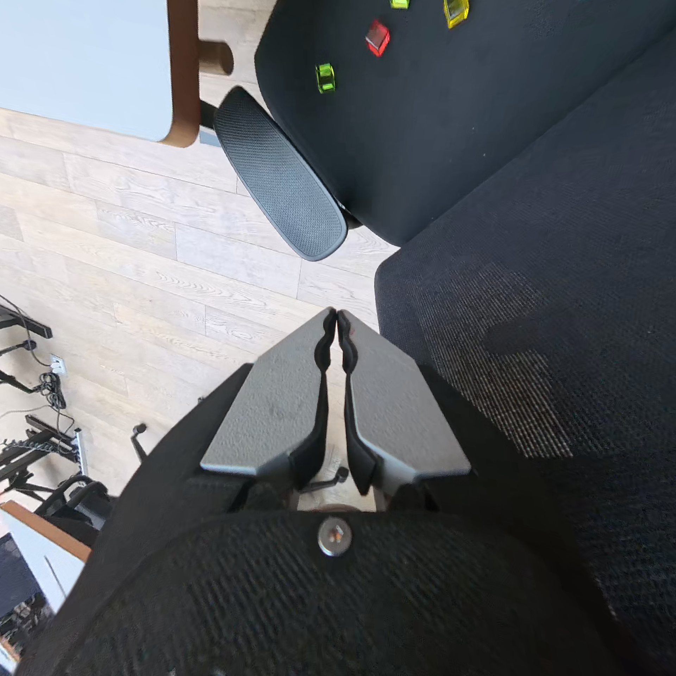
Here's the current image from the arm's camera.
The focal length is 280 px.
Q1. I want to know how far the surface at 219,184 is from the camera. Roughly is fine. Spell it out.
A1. One hundred eight centimetres

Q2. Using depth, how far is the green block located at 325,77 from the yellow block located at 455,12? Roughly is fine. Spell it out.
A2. Nineteen centimetres

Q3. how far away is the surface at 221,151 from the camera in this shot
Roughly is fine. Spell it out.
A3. One hundred three centimetres

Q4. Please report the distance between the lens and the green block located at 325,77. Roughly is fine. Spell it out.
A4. Forty-five centimetres

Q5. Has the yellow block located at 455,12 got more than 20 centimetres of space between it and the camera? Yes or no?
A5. Yes

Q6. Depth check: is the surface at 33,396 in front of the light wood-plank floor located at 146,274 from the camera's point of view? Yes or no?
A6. No

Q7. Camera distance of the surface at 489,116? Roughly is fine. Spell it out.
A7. Forty-three centimetres

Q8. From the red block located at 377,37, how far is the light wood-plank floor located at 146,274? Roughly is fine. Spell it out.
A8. One hundred thirty-eight centimetres

